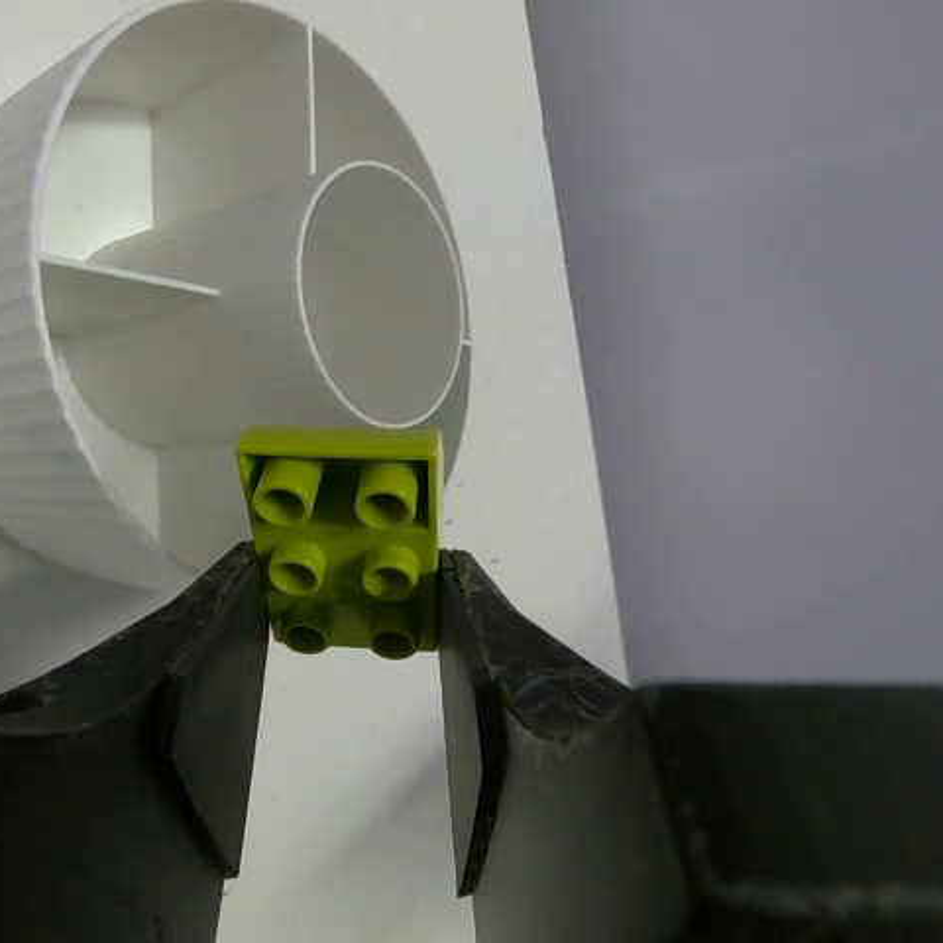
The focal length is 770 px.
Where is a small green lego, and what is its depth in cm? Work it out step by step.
Pixel: (342, 499)
Edges: (254, 540), (439, 544)
Apparent size = sqrt((439 - 254)^2 + (544 - 540)^2) = 185 px
Real size: about 3.2 cm
Distance = focal length * real size / apparent size = 770 * 3.2 / 185 = 13.3 cm
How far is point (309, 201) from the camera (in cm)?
16.1
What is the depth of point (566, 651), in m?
0.09
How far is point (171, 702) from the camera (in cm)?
7.9
